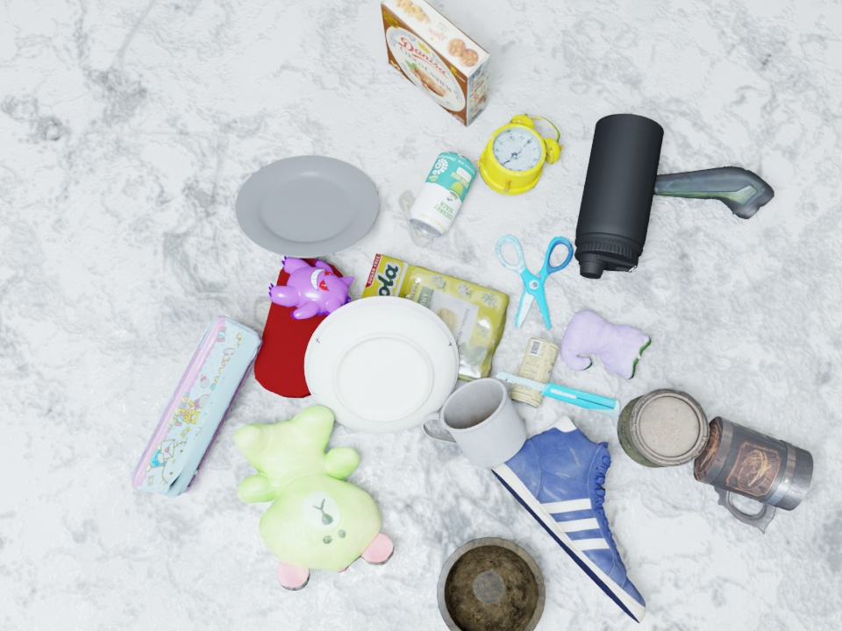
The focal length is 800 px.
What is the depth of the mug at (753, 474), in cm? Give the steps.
Edges: (697, 456), (803, 499)
True span: about 13.3 cm
Apparent span = sqrt((803 - 697)^2 + (499 - 456)^2) = 114 px
Distance from the camera = focal length * true span / apparent span = 800 * 13.3 / 114 = 93.3 cm
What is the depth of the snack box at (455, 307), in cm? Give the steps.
Edges: (361, 296), (501, 339)
True span: about 18.1 cm
Apparent span = sqrt((501 - 361)^2 + (339 - 296)^2) = 146 px
Distance from the camera = focal length * true span / apparent span = 800 * 18.1 / 146 = 99.2 cm
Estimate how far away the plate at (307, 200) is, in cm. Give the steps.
Edges: (235, 206), (379, 206)
True span: about 18.1 cm
Apparent span = 379 - 235 = 144 px
Distance from the camera = focal length * true span / apparent span = 800 * 18.1 / 144 = 100.6 cm
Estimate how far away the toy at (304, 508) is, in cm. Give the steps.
Edges: (278, 422), (336, 571)
True span: about 18.6 cm
Apparent span = sqrt((336 - 278)^2 + (571 - 422)^2) = 160 px
Distance from the camera = focal length * true span / apparent span = 800 * 18.6 / 160 = 93.0 cm
